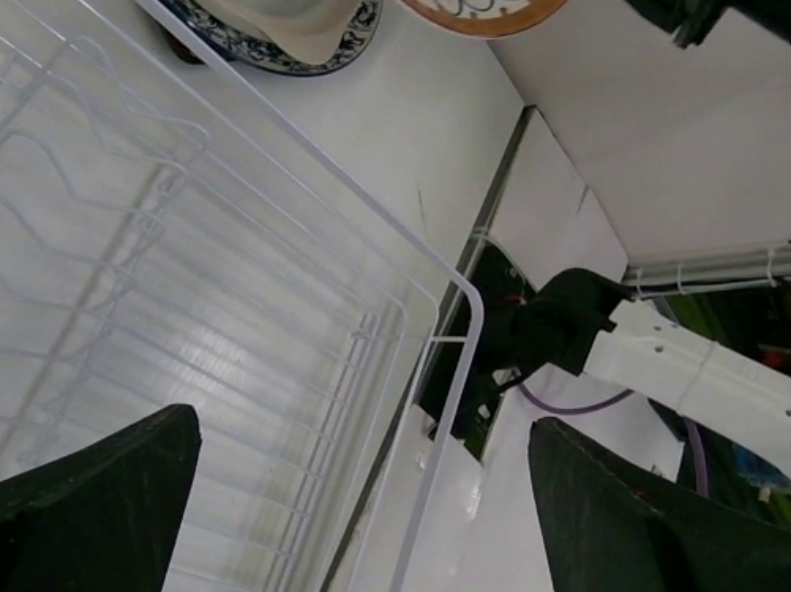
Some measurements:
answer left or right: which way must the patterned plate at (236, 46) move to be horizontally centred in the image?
right
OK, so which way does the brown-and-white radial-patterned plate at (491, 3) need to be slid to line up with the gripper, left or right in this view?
left
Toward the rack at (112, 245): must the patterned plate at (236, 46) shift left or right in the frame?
left
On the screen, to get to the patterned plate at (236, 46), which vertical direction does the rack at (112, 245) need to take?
up
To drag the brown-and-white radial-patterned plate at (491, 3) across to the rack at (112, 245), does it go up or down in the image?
down
